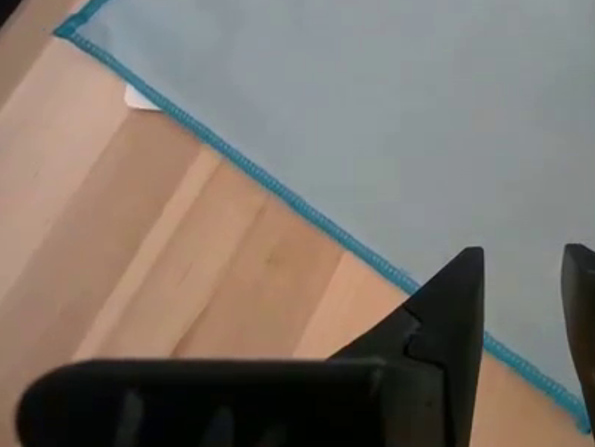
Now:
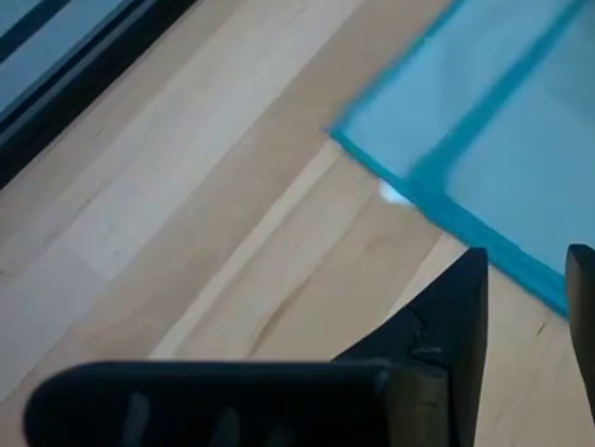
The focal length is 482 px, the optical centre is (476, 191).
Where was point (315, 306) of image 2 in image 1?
[216, 342]
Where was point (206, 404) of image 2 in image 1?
on the gripper
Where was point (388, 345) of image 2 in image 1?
on the gripper
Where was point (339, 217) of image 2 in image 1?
[231, 231]
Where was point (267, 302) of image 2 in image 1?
[160, 346]
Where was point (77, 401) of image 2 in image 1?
on the gripper
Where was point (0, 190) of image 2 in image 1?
out of view
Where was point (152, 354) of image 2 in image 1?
hidden
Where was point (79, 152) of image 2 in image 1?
out of view
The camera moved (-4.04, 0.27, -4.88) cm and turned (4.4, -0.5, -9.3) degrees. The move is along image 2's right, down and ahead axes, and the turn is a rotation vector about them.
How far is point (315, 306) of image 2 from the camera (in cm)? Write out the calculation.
Same point in image 1: (216, 342)
Lens distortion: small
Corrected for the turn = (216, 342) rotated by (-4.4, 0.5, 9.3) degrees = (191, 338)
Shift in x = 191 - 315 = -124 px
Pixels from centre = 191 - 476 = -285 px
Depth = (focal length · move right - pixels from centre · move ahead) / shift = (482 · (-4.04) - (-285) · (-4.88)) / (-124) = (-1947.28 - 1390.8) / (-124) = -3338.08 / (-124) = 26.9 cm
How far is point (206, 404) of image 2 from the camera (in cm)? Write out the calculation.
Same point in image 1: it moves with the camera, so can't triangulate
Depth ≈ 3.5 cm
